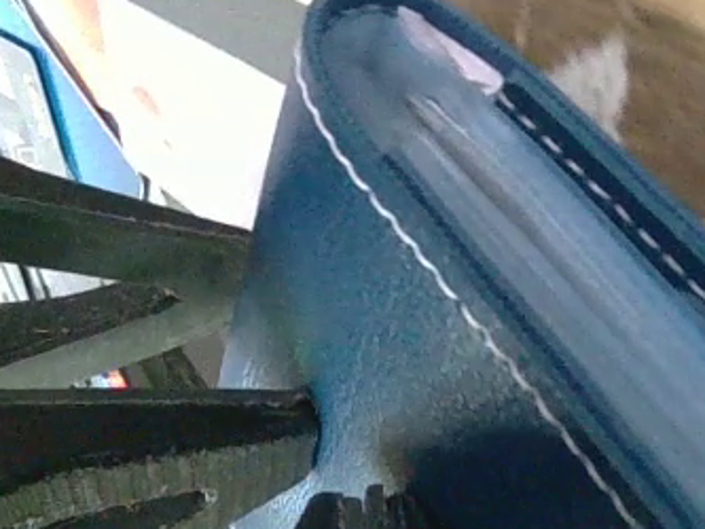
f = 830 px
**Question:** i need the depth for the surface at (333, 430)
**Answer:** That's 10 centimetres.

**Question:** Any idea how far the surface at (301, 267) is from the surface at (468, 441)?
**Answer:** Estimated: 3 centimetres.

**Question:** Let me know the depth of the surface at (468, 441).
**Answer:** It's about 7 centimetres away.

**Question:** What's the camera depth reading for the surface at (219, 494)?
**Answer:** 10 centimetres.

